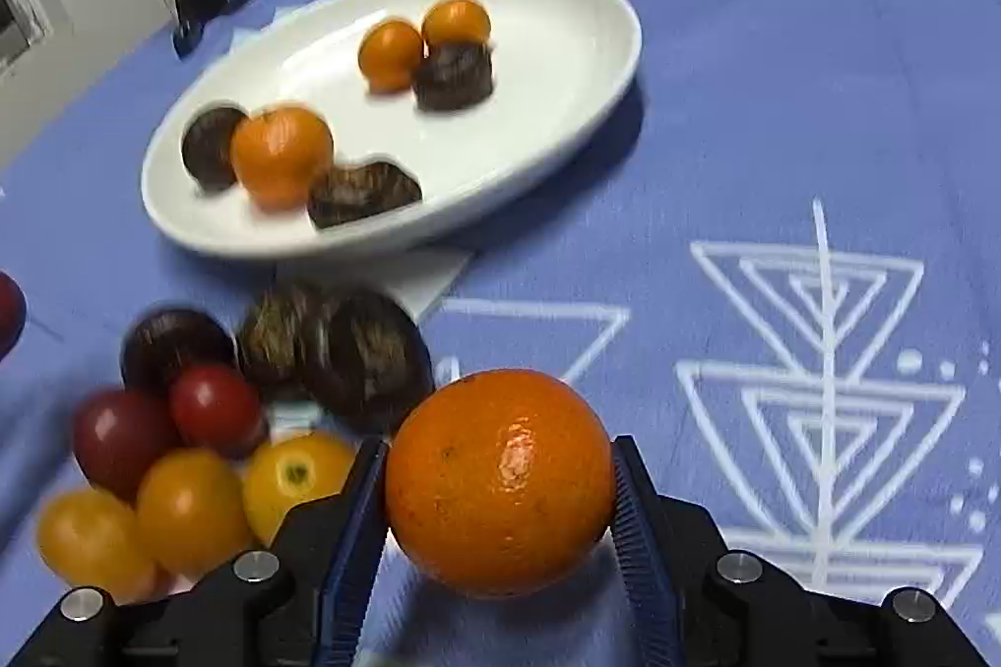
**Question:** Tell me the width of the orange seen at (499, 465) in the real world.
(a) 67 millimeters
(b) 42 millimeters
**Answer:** (b)

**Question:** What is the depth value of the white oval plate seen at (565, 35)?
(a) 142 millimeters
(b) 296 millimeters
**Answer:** (b)

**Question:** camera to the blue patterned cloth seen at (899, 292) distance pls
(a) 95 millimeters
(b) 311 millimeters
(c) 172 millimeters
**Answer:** (c)

